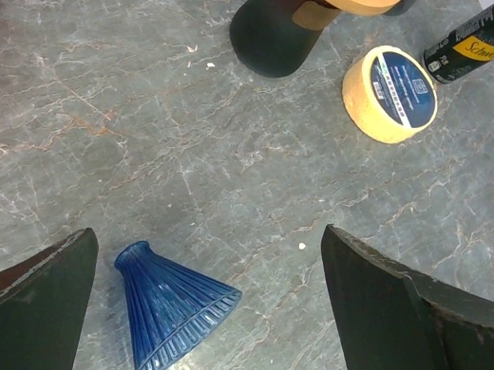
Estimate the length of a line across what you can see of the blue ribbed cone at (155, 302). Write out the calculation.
True size ≈ 8.8 cm
Endpoints: (115, 262), (197, 344)
Apparent size = sqrt((197 - 115)^2 + (344 - 262)^2) = 116 px
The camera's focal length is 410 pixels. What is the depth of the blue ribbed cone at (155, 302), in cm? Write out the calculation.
Distance from the camera = focal length * true size / apparent size = 410 * 8.8 / 116 = 31.1 cm
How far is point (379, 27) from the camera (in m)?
0.53
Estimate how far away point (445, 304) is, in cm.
8.0
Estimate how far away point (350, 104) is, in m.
0.46
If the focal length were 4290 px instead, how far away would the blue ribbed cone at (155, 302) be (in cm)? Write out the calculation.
Distance from the camera = focal length * true size / apparent size = 4290 * 8.8 / 116 = 325.4 cm
